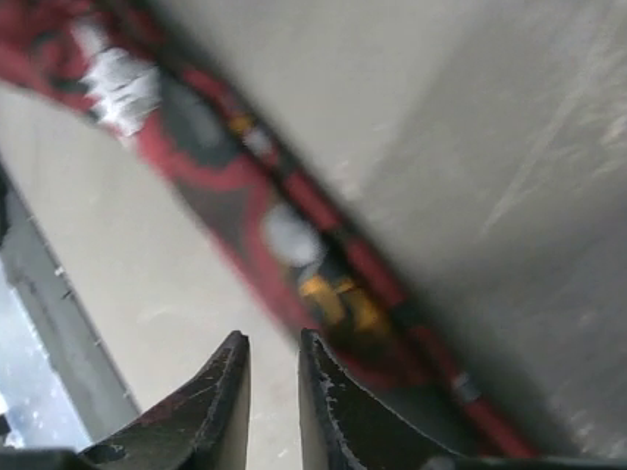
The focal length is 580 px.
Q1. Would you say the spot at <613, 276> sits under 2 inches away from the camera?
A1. No

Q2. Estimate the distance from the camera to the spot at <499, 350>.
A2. Maybe 4.9 inches.

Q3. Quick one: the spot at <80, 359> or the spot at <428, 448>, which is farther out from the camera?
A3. The spot at <80, 359>.

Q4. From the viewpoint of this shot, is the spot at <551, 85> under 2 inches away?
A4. No

